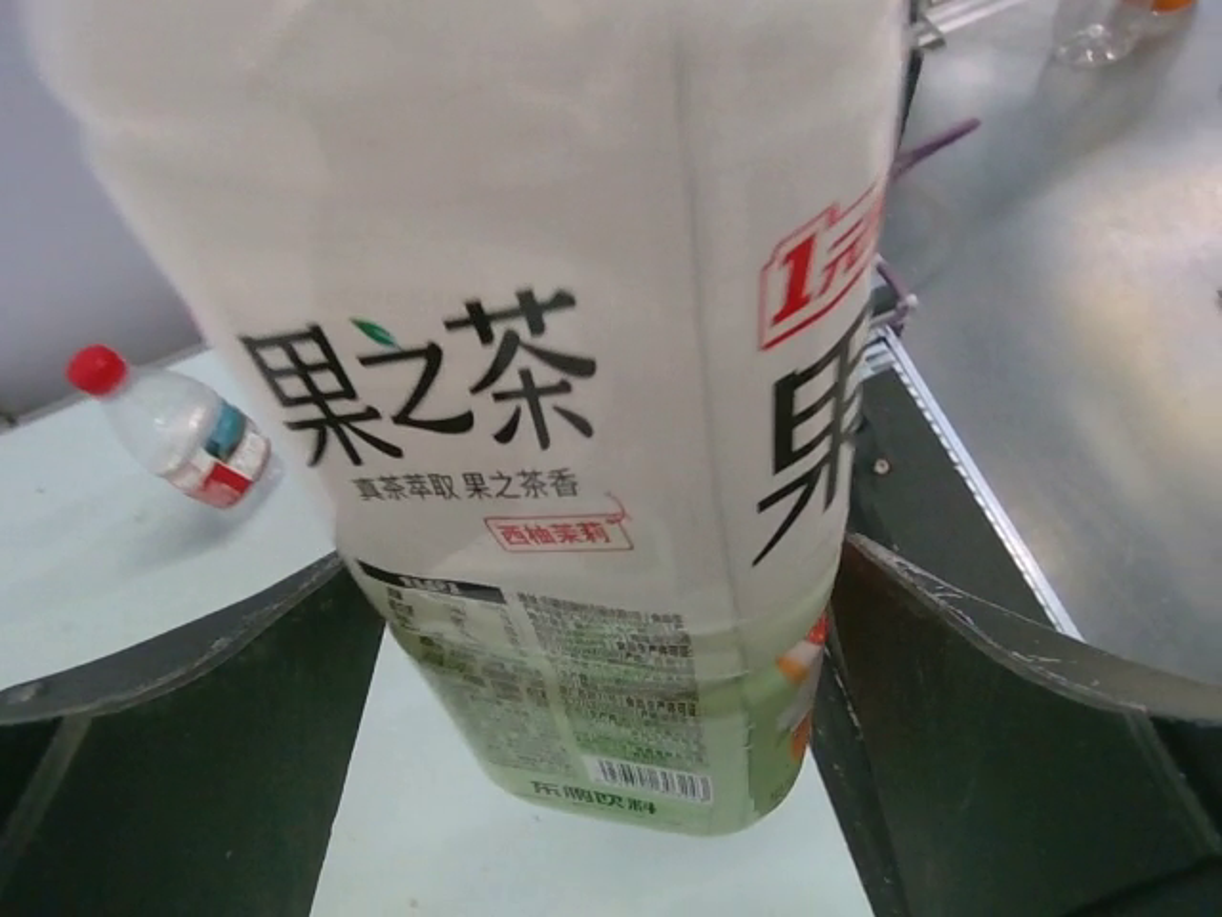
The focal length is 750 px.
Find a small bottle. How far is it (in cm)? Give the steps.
Position in the image: (172, 421)
Endpoints: (79, 353), (253, 484)
Apparent span = sqrt((253 - 79)^2 + (484 - 353)^2) = 218 px
Physical span: about 15.2 cm
Depth = focal length * physical span / apparent span = 750 * 15.2 / 218 = 52.3 cm
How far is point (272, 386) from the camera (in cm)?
8.1
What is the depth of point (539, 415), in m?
0.081
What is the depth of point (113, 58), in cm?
6.0
